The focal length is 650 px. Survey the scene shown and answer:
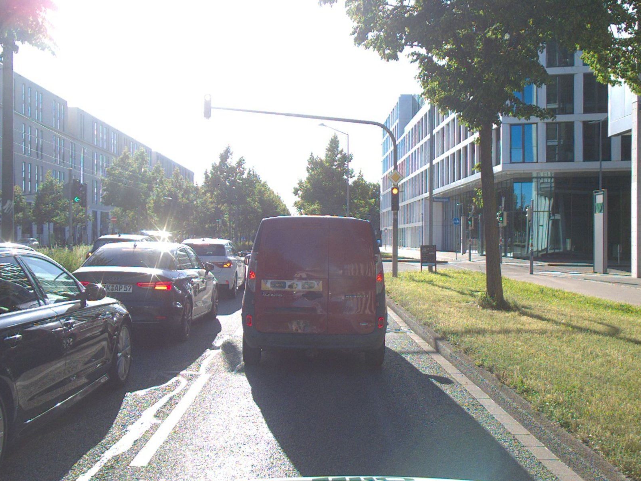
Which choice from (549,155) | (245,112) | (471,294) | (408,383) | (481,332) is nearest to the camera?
(408,383)

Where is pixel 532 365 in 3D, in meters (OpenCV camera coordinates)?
(2.38, 1.34, 7.25)

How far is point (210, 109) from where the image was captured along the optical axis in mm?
23128

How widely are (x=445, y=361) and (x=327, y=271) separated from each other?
2189 mm

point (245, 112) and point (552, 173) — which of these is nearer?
point (245, 112)

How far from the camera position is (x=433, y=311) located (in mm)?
12380

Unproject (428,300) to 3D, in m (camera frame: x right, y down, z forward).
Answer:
(2.37, 1.26, 14.13)

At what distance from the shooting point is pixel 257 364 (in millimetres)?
7510

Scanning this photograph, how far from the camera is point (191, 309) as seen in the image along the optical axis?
982 cm

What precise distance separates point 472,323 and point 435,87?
21.0 ft

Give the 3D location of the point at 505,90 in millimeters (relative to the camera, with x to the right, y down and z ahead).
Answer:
(3866, -2991, 13444)

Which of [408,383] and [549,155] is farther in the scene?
[549,155]

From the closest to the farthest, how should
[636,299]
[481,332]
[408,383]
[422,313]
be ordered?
[408,383]
[481,332]
[422,313]
[636,299]

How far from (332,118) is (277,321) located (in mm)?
16891

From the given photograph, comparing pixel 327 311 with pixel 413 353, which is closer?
pixel 327 311

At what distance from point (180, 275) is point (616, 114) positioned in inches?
1166

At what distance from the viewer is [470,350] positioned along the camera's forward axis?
838 centimetres

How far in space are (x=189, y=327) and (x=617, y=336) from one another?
6.32m

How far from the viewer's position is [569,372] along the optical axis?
22.4 feet

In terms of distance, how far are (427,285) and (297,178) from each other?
169 feet

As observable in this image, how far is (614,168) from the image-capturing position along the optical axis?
4786cm

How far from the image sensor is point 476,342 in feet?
28.9

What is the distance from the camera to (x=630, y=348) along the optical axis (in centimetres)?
839
